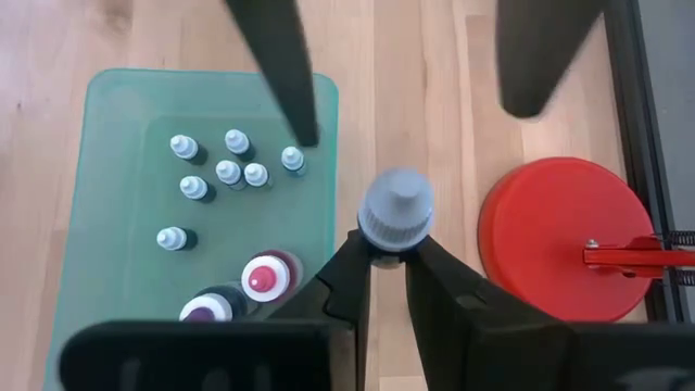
Query: Let me check the distance from the green tray at (109, 129) to the small grey-capped bottle at (395, 212). Round it.
Result: about 32 centimetres
Query: Which one's further back, the small grey-capped bottle at (395, 212) or the green tray at (109, 129)?
Result: the green tray
Query: Planning a pinch grasp: is the small grey-capped bottle at (395, 212) narrower than the 4 centimetres finger gap? Reply YES or NO.
Result: YES
